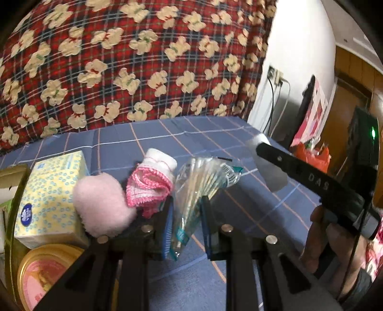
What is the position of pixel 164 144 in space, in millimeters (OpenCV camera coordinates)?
(-50, -43, 320)

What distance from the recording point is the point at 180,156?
11.46 inches

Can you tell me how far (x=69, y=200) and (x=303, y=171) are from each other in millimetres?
212

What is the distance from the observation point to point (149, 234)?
0.071 meters

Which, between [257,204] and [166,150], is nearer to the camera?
[257,204]

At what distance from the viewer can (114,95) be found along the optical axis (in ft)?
1.053

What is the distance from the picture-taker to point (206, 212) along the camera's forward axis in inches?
3.66

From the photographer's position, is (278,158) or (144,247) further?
(278,158)

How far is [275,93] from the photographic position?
649mm

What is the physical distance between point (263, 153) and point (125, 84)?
1.170ft

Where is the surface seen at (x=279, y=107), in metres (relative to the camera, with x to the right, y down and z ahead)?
(0.547, -0.333, 0.700)

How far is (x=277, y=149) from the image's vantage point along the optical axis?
0.143 metres

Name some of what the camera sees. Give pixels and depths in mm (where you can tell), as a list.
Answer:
- pink puff (103, 203): 120 mm
- tissue box (51, 196)
- round tin (45, 270)

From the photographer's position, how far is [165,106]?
1.399ft

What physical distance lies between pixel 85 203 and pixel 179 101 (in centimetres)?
41.0

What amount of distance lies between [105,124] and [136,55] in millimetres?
206

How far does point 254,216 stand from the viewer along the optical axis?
19.3 centimetres

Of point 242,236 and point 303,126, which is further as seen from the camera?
point 303,126
